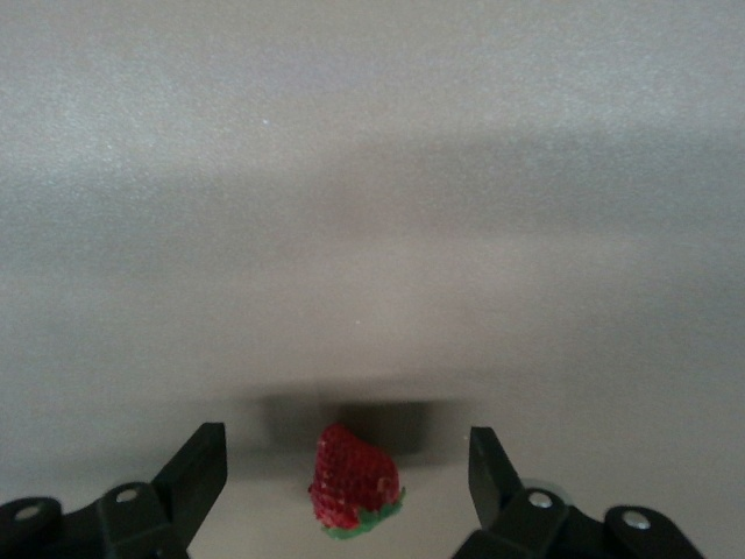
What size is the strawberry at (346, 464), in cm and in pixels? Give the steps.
Real span: about 3.5 cm
Opposite edges: (333, 425), (369, 530)
Span in the image = sqrt((369 - 333)^2 + (530 - 425)^2) = 111 px
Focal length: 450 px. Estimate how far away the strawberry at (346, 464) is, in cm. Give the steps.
Distance = focal length * real span / span in the image = 450 * 3.5 / 111 = 14.2 cm
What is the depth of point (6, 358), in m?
0.16
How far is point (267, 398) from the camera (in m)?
0.16
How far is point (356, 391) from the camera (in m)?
0.16
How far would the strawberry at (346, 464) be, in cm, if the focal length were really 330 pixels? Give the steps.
Distance = focal length * real span / span in the image = 330 * 3.5 / 111 = 10.4 cm
